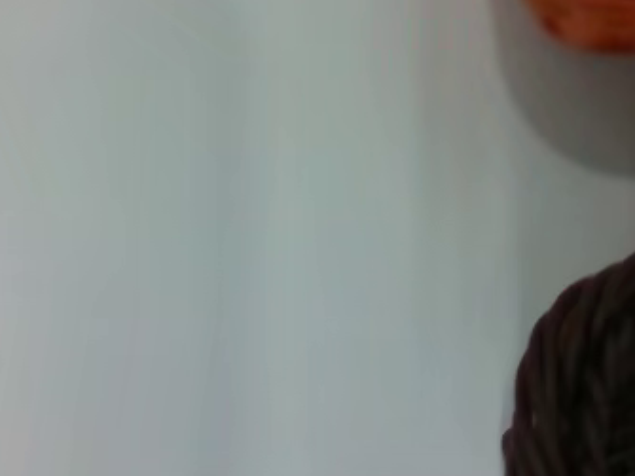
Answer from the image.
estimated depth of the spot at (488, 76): 0.332 metres
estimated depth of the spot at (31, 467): 0.294 metres
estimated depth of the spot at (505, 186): 0.327 metres
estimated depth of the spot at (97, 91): 0.313 metres
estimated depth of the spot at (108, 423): 0.299 metres
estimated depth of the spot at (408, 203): 0.321 metres
